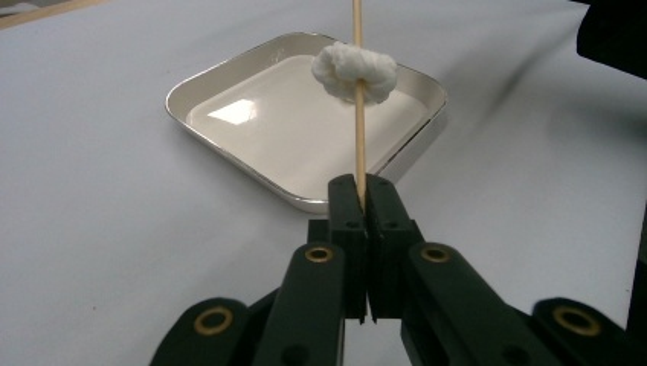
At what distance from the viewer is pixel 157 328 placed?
13.7cm

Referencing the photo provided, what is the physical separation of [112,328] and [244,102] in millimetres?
162

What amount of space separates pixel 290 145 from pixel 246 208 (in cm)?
5.4

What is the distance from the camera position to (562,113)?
0.25 meters

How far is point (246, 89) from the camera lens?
0.831 ft

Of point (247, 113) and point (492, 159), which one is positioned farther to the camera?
point (247, 113)

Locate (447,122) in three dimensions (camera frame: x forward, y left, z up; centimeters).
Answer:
(23.8, -8.9, 4.4)

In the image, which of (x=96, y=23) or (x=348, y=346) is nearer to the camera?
(x=348, y=346)

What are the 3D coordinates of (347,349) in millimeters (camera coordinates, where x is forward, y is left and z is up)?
(134, -9, -68)

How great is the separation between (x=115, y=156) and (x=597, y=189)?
0.29 meters

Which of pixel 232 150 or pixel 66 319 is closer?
pixel 66 319

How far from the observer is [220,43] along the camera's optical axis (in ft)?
1.00

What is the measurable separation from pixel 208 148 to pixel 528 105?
23.9 cm

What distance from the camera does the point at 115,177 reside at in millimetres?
191

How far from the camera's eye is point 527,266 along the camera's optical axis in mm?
162

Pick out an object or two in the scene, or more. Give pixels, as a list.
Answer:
- thin wooden skewer [359,130]

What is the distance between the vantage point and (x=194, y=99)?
0.23 metres

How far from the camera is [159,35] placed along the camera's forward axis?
31.2 cm
